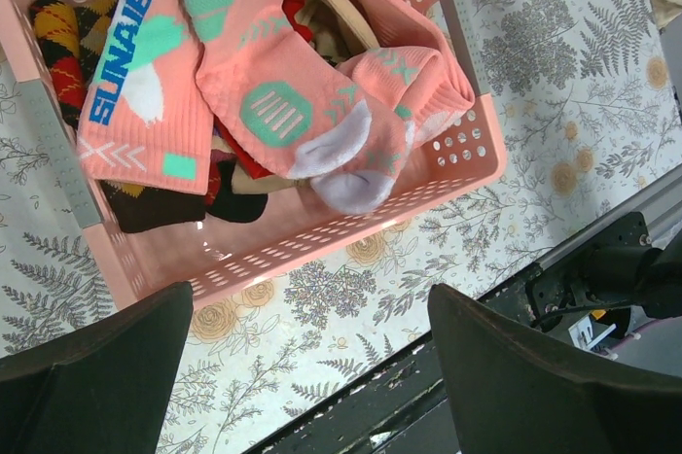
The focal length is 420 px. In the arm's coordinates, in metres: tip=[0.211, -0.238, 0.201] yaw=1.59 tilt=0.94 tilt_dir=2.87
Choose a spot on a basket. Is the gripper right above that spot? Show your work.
Basket: at (213, 253)
Where the gripper would land: (236, 268)
Gap right in the image ≈ -0.008 m
Gap up in the image ≈ 0.008 m
Image right, in the arm's axes = (cos(yaw), sin(yaw)) = (cos(1.59), sin(1.59)) = (-0.019, 1.000)
Image up, in the arm's axes = (-sin(yaw), cos(yaw)) = (-1.000, -0.019)
Move = gap right × image right + gap up × image up = -0.008 × (-0.019, 1.000) + 0.008 × (-1.000, -0.019) = (-0.008, -0.008) m
Target = tip + move = (0.211, -0.238) + (-0.008, -0.008) = (0.203, -0.246) m
Length of the move = √((-0.008)² + (-0.008)²) = 0.011 m
Lined up (within 0.02 m)? 0.011 < 0.02, so yes
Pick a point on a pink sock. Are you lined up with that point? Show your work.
Pink sock: at (144, 141)
Where the gripper would land: (236, 268)
Gap right in the image ≈ -0.057 m
Gap up in the image ≈ 0.079 m
Image right, in the arm's axes = (cos(yaw), sin(yaw)) = (cos(1.59), sin(1.59)) = (-0.019, 1.000)
Image up, in the arm's axes = (-sin(yaw), cos(yaw)) = (-1.000, -0.019)
Move = gap right × image right + gap up × image up = -0.057 × (-0.019, 1.000) + 0.079 × (-1.000, -0.019) = (-0.078, -0.059) m
Target = tip + move = (0.211, -0.238) + (-0.078, -0.059) = (0.133, -0.297) m
Length of the move = √((-0.078)² + (-0.059)²) = 0.098 m
Lined up (within 0.02 m)? 0.098 ≥ 0.02, so no
